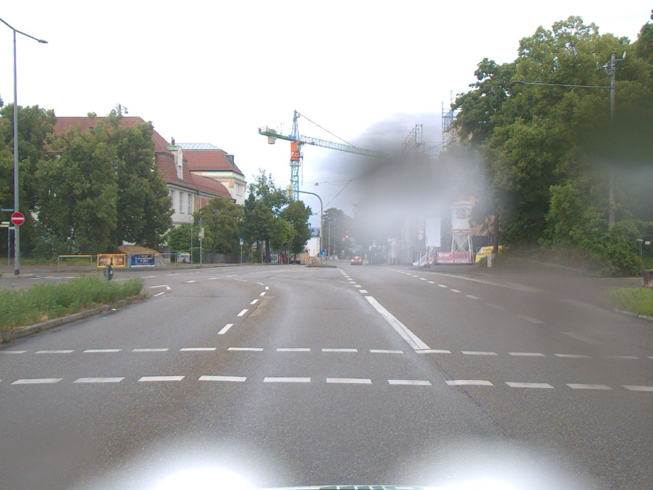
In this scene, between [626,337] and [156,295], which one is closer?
[626,337]

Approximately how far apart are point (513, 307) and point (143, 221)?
1823 inches

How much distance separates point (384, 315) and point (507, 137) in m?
32.8

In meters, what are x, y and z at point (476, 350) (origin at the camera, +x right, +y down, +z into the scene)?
(2.23, 1.50, 9.76)

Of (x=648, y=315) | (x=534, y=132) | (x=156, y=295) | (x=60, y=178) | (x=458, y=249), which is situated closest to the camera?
(x=648, y=315)

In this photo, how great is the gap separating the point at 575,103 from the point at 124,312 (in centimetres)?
2970

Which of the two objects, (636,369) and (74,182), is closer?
(636,369)

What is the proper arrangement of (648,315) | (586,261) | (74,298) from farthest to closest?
(586,261), (648,315), (74,298)

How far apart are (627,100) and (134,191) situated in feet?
129

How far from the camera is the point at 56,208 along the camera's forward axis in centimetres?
5717

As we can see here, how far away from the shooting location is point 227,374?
780 cm

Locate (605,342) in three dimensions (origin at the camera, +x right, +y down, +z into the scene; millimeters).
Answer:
(4723, 1576, 11072)

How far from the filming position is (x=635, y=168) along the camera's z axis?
39533 mm

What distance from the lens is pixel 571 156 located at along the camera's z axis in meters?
36.3

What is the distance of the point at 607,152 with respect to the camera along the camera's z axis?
3722cm

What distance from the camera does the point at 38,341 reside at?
10.9 metres

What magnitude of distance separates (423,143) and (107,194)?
37778 millimetres

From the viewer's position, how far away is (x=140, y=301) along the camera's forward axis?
1857cm

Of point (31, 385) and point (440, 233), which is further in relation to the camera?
point (440, 233)

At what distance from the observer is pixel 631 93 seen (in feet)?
124

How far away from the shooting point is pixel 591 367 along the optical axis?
8692 mm

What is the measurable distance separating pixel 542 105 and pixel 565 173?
4080 millimetres

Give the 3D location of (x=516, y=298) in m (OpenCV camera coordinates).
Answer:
(5.82, 1.57, 20.12)
